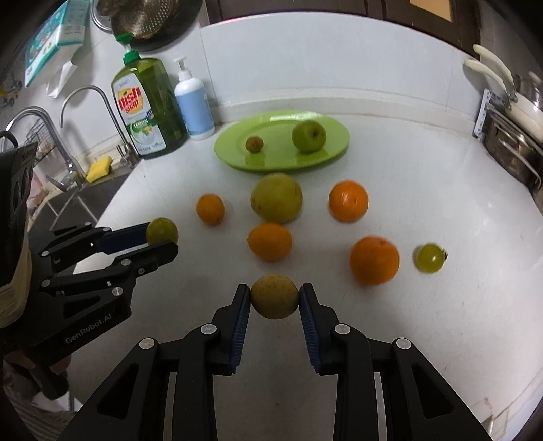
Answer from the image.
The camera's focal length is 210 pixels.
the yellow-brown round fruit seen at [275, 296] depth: 11.1 centimeters.
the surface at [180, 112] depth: 35.7 centimeters.
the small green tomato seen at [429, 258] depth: 14.9 centimeters.
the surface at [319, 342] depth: 7.2 centimeters.
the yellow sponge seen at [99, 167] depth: 42.1 centimeters.
